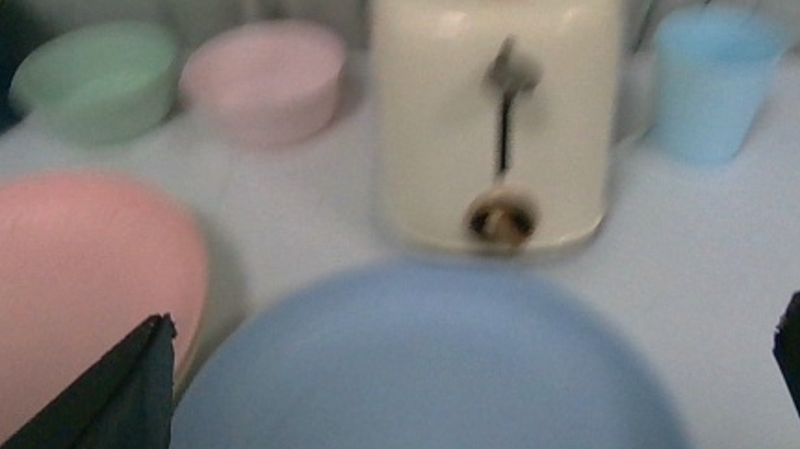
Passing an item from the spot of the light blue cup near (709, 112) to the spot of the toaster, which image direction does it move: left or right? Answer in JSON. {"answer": "left"}
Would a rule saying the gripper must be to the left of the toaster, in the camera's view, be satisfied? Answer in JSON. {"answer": "yes"}
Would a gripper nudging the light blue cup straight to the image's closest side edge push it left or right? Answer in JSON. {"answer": "right"}
